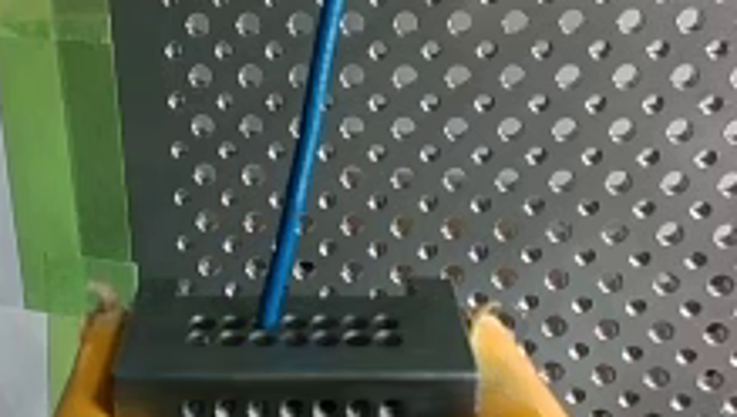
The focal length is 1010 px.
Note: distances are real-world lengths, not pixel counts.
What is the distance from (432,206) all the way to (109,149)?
0.132 m

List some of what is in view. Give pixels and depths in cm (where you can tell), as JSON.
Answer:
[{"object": "grey connector", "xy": [294, 351]}, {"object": "green tape", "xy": [65, 85], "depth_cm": 39.7}, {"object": "perforated worktop", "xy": [651, 200], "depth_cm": 39.5}]

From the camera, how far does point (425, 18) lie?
380mm

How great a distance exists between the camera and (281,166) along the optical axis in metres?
0.401

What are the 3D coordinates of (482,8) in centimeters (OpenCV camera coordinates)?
(4.2, -7.3, 37.7)

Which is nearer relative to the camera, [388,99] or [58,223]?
[388,99]

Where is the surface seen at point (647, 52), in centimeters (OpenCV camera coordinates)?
(10.0, -5.7, 37.8)

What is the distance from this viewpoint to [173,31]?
1.273 feet

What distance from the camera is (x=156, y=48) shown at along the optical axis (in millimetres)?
391

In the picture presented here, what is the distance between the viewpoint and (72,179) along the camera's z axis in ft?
1.343

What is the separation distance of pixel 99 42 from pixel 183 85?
37 mm

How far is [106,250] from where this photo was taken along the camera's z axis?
0.417m

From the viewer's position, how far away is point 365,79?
38.8 cm

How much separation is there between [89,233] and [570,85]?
0.662 ft

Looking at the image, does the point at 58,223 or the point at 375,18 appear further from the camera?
the point at 58,223

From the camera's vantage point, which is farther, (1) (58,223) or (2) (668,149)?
(1) (58,223)

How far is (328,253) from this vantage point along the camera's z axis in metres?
0.413
